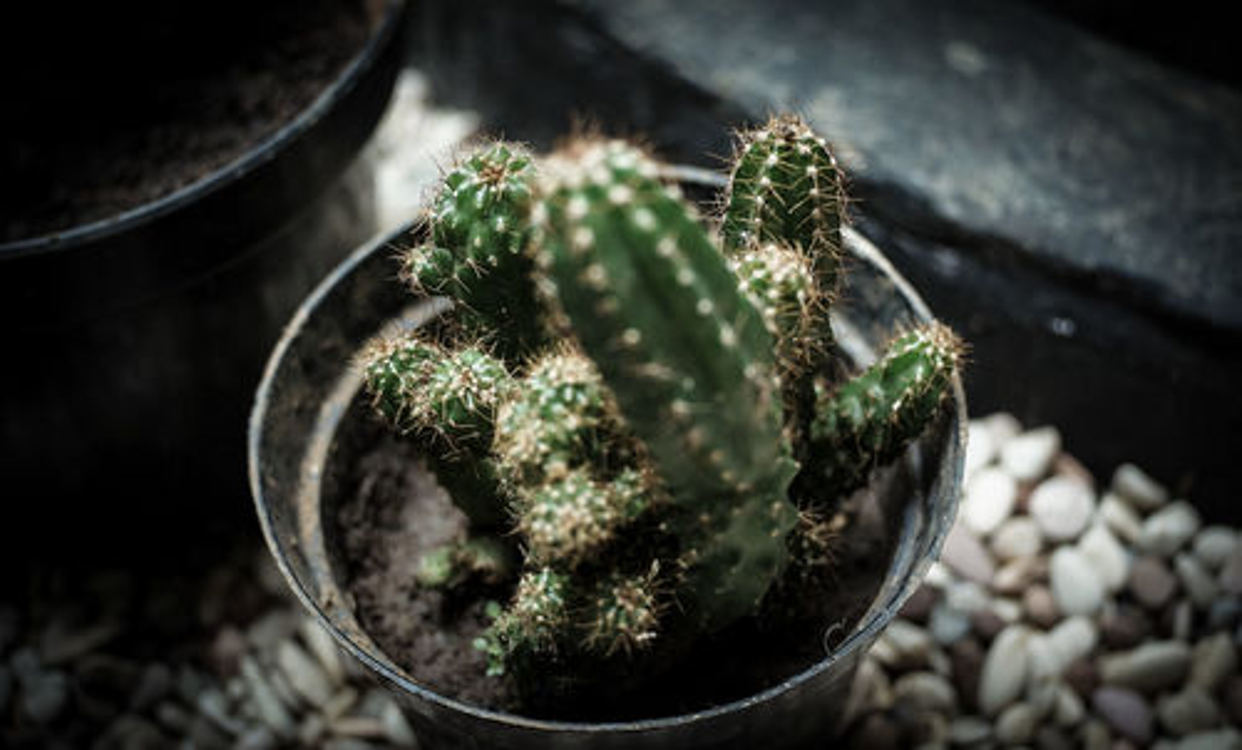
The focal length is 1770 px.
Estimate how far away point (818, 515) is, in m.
0.298
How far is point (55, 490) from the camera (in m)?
0.396
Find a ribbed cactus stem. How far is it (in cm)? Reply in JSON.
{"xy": [674, 361], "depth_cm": 23.7}
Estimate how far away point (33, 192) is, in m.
0.399
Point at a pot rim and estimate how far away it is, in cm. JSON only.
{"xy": [540, 723], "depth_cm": 26.9}
